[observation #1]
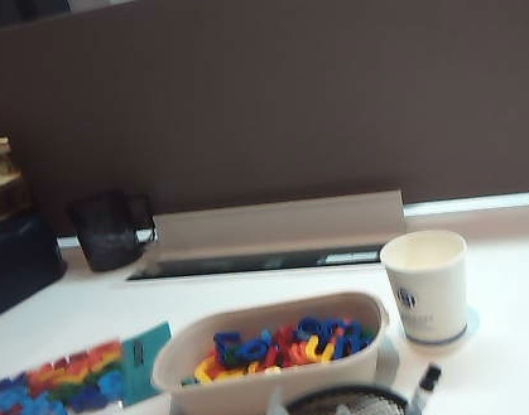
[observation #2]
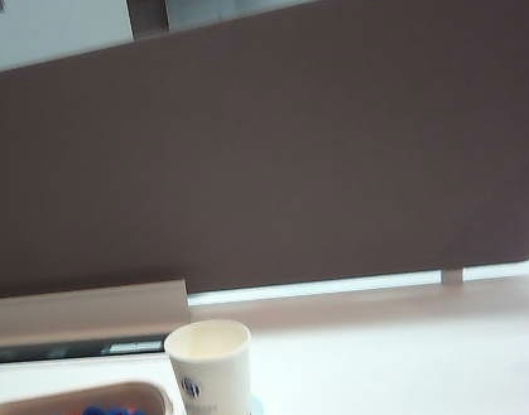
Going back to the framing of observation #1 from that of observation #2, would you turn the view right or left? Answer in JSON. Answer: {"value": "left"}
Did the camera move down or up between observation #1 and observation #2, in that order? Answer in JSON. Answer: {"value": "up"}
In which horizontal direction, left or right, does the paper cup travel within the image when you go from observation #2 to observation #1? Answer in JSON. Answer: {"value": "right"}
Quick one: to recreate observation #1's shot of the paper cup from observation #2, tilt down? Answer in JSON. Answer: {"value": "yes"}
